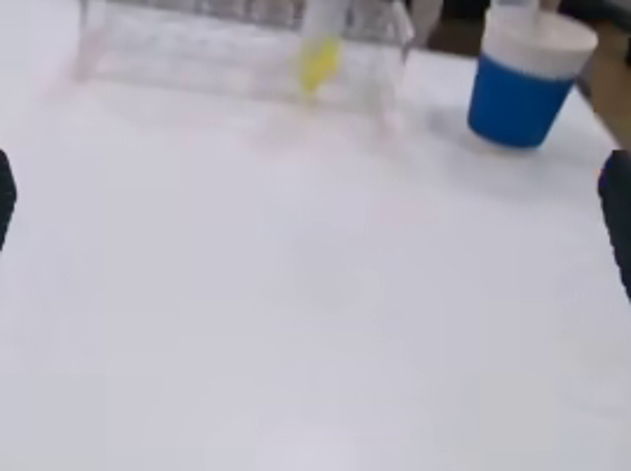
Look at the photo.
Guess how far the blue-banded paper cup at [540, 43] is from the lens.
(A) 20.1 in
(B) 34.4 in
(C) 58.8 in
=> (A) 20.1 in
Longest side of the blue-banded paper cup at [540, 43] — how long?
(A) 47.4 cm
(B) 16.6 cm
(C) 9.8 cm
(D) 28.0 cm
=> (C) 9.8 cm
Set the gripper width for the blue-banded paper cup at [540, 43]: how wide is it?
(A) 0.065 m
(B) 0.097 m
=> (A) 0.065 m
